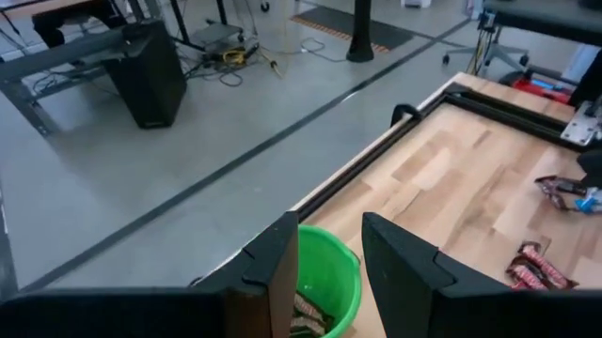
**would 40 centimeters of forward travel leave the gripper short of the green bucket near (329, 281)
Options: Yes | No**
No

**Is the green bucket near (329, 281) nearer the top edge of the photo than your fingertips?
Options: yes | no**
no

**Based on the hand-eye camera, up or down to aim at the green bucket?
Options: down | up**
down

